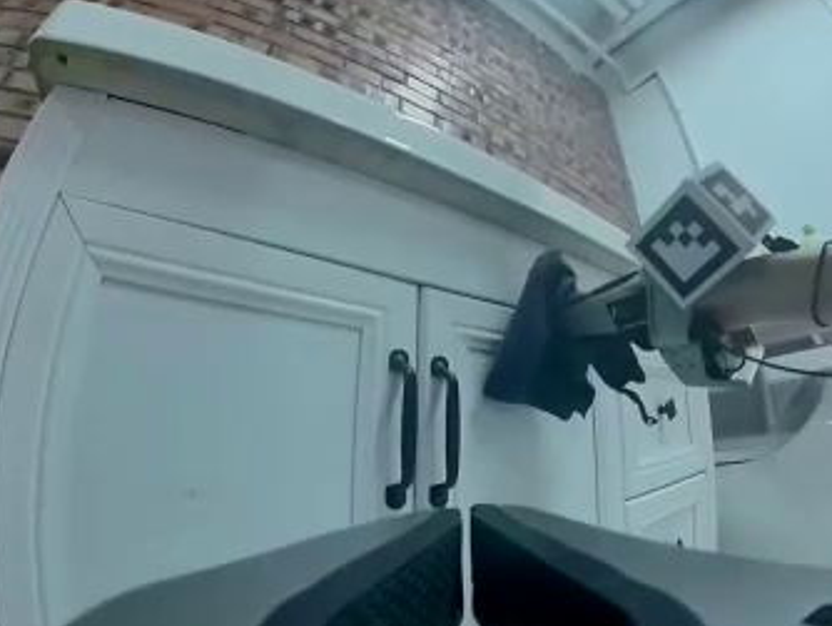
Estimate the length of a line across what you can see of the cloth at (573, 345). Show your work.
Real size ≈ 13.6 cm
Edges: (512, 321), (644, 374)
Size in the image = √((644 - 512)² + (374 - 321)²) = 142 px
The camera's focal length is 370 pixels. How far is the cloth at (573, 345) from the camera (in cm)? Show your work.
Distance from the camera = focal length × real size / size in the image = 370 × 13.6 / 142 = 35.4 cm
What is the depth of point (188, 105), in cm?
23.3
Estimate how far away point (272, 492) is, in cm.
22.9
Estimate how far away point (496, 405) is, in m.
0.360
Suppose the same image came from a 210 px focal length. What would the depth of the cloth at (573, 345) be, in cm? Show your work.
Distance from the camera = focal length × real size / size in the image = 210 × 13.6 / 142 = 20.1 cm
